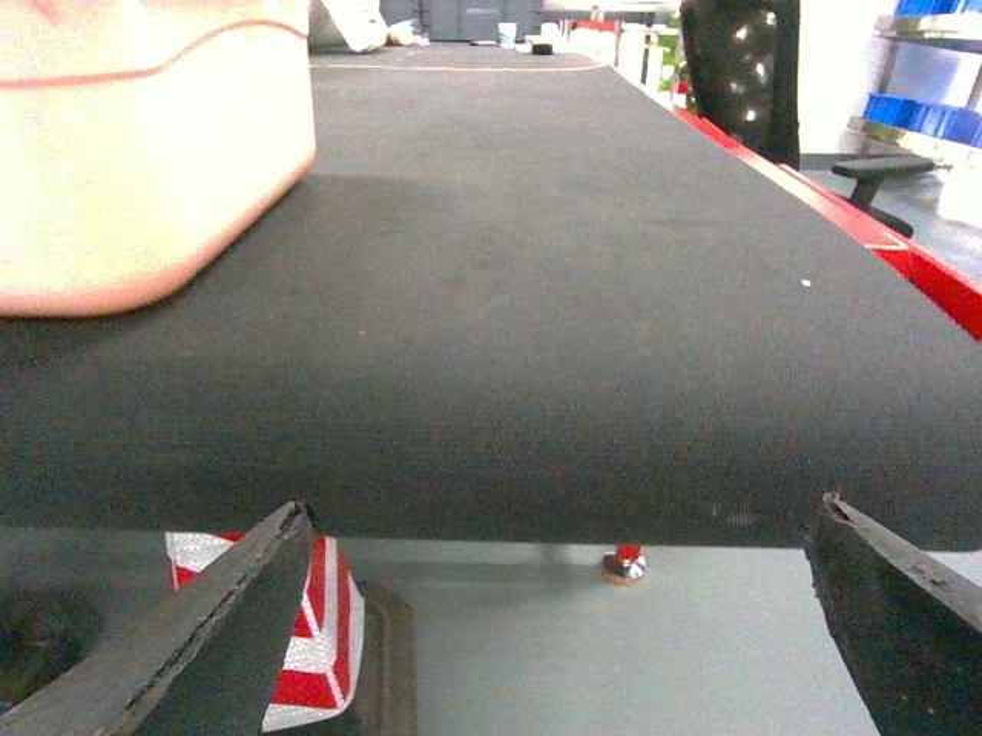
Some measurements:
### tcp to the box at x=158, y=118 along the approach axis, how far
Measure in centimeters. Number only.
18.2

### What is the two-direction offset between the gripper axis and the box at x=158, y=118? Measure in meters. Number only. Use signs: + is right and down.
-0.146, -0.039

